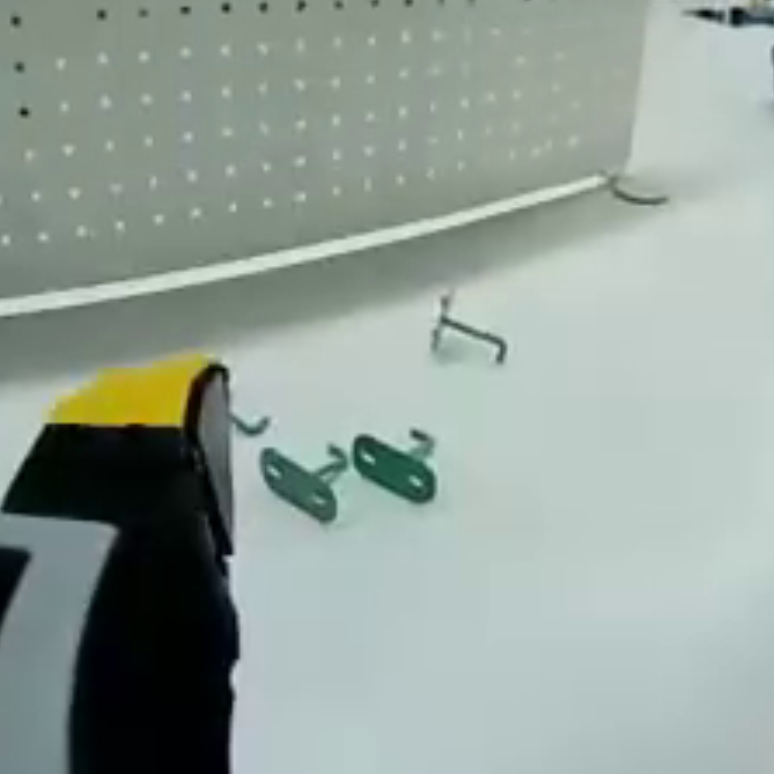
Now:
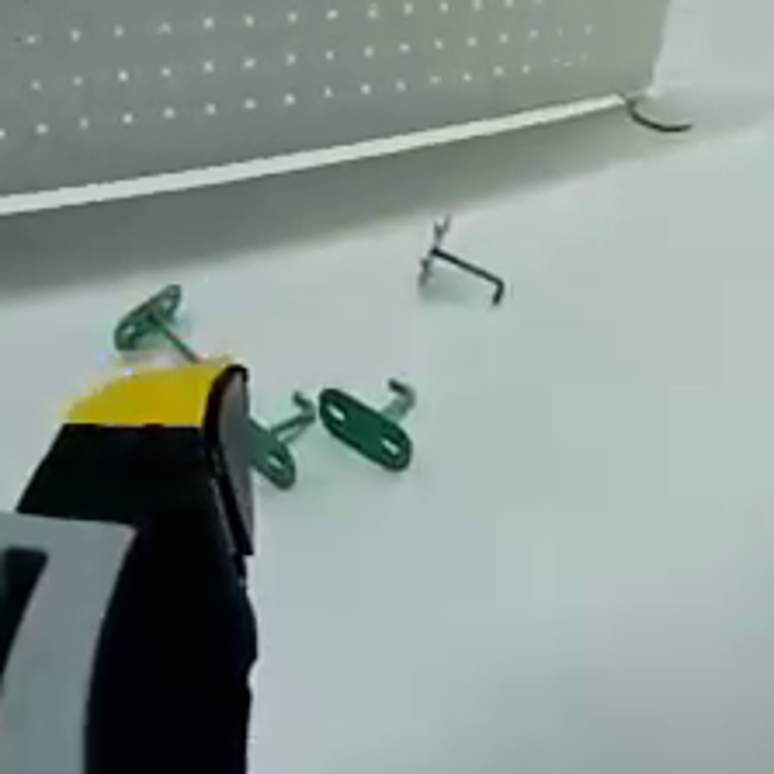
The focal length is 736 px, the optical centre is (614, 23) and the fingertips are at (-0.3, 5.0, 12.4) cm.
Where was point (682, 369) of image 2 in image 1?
[672, 408]
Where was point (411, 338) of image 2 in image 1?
[429, 394]
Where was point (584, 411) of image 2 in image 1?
[587, 448]
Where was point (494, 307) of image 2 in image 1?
[499, 366]
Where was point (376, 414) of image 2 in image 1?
[403, 456]
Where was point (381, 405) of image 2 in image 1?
[407, 448]
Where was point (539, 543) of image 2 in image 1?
[552, 558]
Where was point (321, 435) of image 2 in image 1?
[354, 477]
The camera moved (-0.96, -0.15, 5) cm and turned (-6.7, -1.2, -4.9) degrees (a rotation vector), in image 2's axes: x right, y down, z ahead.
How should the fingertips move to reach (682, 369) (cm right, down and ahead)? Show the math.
Match in image 1: (672, 408)
Lens distortion: too large to triangulate
Depth by eye ≈ 33.0 cm
Right of the camera ≈ 3.3 cm
Down from the camera ≈ 16.9 cm
From the fingertips = (right, down, depth) - fingertips = (3.3, 16.9, 33.0) - (-0.3, 5.0, 12.4) = (3.6, 11.9, 20.6) cm
Would the fingertips close on that exact spot? no
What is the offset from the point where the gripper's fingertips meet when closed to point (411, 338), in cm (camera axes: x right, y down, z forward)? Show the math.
Match in image 1: (429, 394)
Lens distortion: too large to triangulate
Depth by eye ≈ 31.4 cm
Right of the camera ≈ -9.5 cm
Down from the camera ≈ 14.8 cm
From the fingertips = (right, down, depth) - fingertips = (-9.5, 14.8, 31.4) - (-0.3, 5.0, 12.4) = (-9.2, 9.8, 19.0) cm
Would the fingertips close on that exact spot? no
